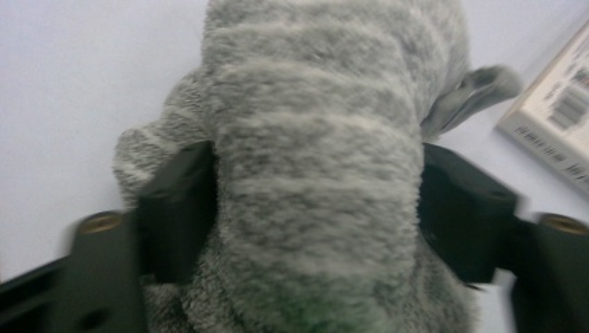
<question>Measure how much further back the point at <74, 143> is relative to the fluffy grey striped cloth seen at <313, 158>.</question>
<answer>5.8 cm</answer>
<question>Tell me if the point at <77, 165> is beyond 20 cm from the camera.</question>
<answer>no</answer>
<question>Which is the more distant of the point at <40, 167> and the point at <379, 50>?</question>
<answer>the point at <40, 167></answer>
